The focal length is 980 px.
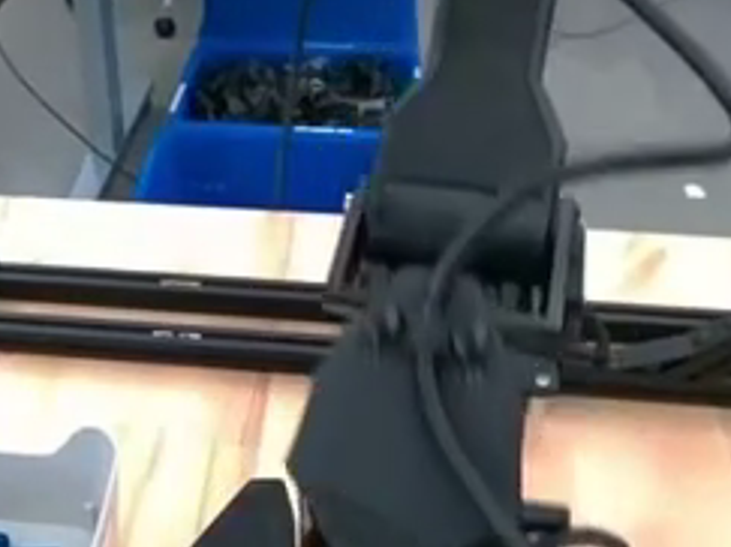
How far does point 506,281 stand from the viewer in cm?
33.2

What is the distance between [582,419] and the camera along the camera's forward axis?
2.037 feet

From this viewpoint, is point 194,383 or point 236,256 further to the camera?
point 236,256

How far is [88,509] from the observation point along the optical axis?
500 mm

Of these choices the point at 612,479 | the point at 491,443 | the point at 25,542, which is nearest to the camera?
the point at 491,443

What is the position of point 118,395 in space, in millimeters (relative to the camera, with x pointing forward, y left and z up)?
(606, 158, -77)

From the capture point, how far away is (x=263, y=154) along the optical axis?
2090 mm

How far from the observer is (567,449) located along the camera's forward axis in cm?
59.9

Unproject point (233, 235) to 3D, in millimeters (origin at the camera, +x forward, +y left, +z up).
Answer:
(746, 102, 29)

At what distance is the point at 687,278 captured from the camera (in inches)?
29.19

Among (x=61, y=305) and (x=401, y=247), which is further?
(x=61, y=305)

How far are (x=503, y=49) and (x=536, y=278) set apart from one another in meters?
0.08

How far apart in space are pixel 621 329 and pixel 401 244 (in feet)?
1.21

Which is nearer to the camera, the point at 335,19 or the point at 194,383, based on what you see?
the point at 194,383

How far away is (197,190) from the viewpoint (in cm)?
206.9

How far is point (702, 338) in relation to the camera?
0.62 meters

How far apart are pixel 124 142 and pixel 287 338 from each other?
1812 millimetres

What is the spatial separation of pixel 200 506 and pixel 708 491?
11.41 inches

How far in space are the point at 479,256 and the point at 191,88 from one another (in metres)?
2.00

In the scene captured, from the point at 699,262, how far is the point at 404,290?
0.54 m

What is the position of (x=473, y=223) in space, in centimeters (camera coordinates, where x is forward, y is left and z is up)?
(33.4, -3.4, 1.6)

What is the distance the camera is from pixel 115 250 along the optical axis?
723 mm

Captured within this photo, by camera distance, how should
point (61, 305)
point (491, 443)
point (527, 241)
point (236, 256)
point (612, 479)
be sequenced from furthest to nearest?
point (236, 256)
point (61, 305)
point (612, 479)
point (527, 241)
point (491, 443)
